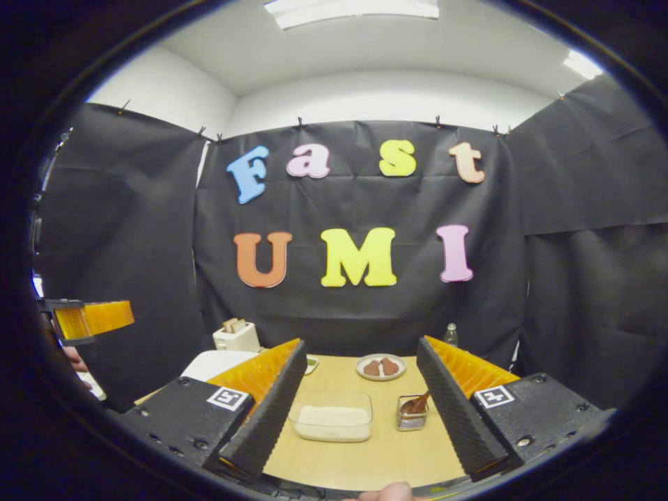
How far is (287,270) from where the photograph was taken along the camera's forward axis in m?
1.067

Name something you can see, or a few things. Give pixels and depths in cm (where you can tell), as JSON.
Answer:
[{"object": "light wooden table", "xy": [357, 451]}, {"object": "small chopstick holder", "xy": [412, 419], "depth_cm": 36.0}]

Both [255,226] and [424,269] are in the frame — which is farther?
[255,226]

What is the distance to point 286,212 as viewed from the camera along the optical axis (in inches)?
43.41

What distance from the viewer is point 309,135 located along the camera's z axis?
1.144 metres

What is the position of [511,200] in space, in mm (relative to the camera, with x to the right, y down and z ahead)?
(995, -341, 944)

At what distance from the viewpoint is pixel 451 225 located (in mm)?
990

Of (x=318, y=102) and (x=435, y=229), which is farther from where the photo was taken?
(x=318, y=102)

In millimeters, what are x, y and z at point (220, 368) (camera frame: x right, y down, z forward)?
(-333, 368, 485)

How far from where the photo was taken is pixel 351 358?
34.13 inches

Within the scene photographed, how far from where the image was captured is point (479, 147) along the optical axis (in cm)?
103.6

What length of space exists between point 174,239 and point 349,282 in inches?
37.64

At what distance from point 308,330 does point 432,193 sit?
100.3 centimetres

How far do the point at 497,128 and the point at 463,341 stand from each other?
1.635m

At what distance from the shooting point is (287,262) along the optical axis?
3.513 ft

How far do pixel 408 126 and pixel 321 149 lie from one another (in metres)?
0.564

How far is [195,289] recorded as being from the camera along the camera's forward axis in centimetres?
97.3
